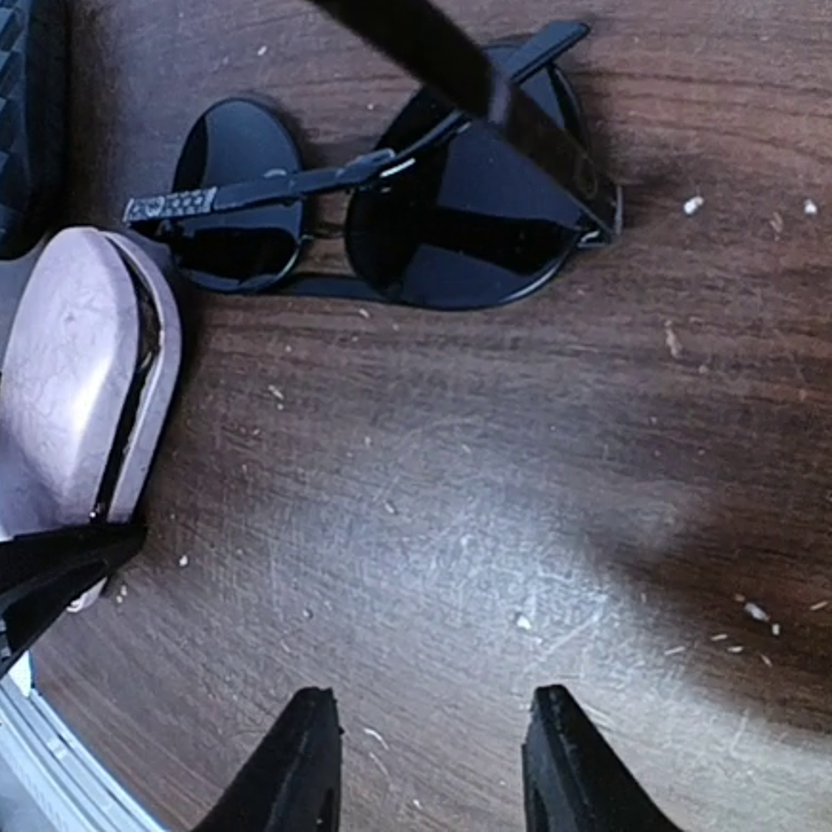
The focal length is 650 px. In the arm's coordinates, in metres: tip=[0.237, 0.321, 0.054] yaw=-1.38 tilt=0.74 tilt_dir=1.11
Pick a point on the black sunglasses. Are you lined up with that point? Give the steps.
Black sunglasses: pixel (459, 222)
Going straight down, the gripper lands at: (550, 628)
Gap right in the picture ~ -0.015 m
Gap up in the picture ~ 0.084 m
Picture right, in the arm's axes = (cos(yaw), sin(yaw)) = (cos(-1.38), sin(-1.38)) = (0.190, -0.982)
Picture up, in the arm's axes = (-sin(yaw), cos(yaw)) = (0.982, 0.190)
Move = gap right * picture right + gap up * picture up = -0.015 * (0.190, -0.982) + 0.084 * (0.982, 0.190) = (0.080, 0.031) m
Goal = tip + move = (0.237, 0.321) + (0.080, 0.031) = (0.317, 0.352) m
Distance to move = sqrt(0.080**2 + 0.031**2) = 0.086 m
Lined up (within 0.02 m)? 0.086 >= 0.02, so no
